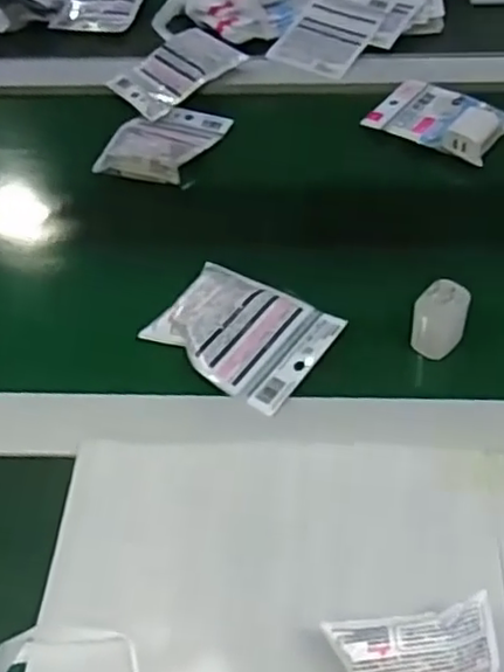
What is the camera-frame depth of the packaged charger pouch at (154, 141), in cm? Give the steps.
Edge pixels: (93, 171), (232, 120)
Real span across the view ~ 15.1 cm
Span in pixels = sqrt((232 - 93)**2 + (171 - 120)**2) = 148 px
Focal length ~ 730 px
Depth = focal length * real span / span in pixels = 730 * 15.1 / 148 = 74.5 cm
